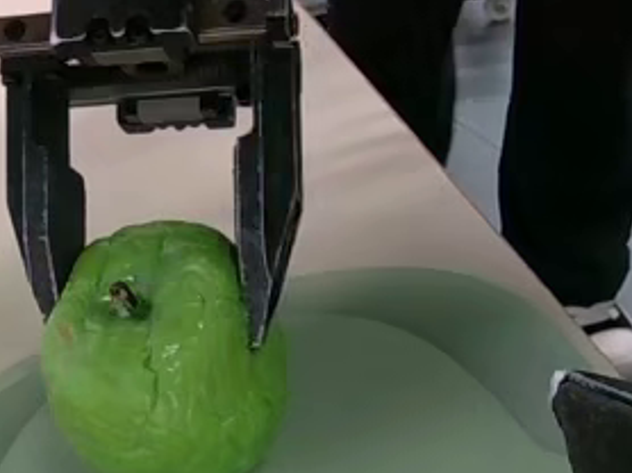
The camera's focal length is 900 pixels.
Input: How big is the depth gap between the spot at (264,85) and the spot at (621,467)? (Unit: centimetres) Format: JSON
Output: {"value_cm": 12.3}
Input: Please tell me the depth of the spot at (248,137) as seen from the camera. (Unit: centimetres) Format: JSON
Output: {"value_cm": 21.7}
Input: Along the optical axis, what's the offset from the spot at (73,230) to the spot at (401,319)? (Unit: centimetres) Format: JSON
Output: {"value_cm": 4.7}
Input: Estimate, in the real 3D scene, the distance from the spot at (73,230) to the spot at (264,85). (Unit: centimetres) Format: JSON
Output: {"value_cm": 6.9}
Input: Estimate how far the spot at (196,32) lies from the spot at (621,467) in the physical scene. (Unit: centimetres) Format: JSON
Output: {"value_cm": 14.6}
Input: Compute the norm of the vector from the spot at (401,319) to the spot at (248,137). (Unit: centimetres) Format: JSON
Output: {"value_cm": 9.7}
